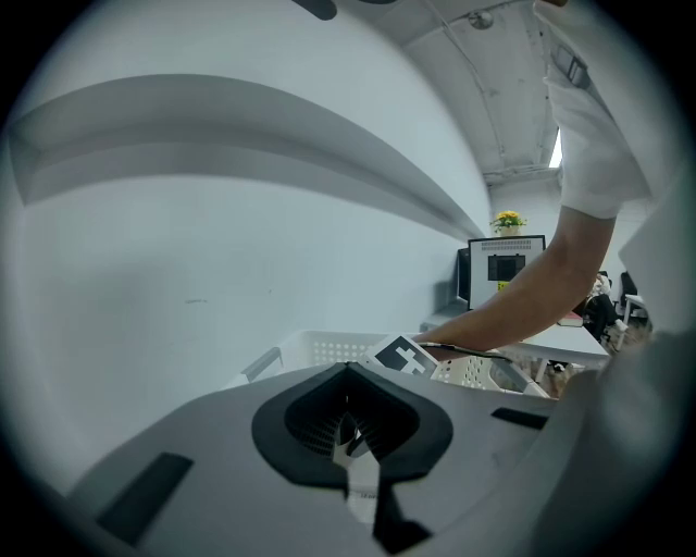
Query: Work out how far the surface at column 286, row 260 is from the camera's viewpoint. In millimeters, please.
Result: Relative to the camera, the surface at column 286, row 260 sits at a depth of 421 mm.
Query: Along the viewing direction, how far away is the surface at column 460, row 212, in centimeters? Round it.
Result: From the lens, the surface at column 460, row 212 is about 101 cm away.
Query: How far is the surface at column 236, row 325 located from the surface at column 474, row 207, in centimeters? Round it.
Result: A string stretched from the surface at column 236, row 325 to the surface at column 474, row 207 would measure 191 cm.
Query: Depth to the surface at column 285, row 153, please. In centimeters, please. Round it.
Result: The surface at column 285, row 153 appears at a camera distance of 38 cm.
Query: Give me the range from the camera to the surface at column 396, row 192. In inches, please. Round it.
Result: Looking through the camera, the surface at column 396, row 192 is about 28 in away.
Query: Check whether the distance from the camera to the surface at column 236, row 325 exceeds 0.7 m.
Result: nope
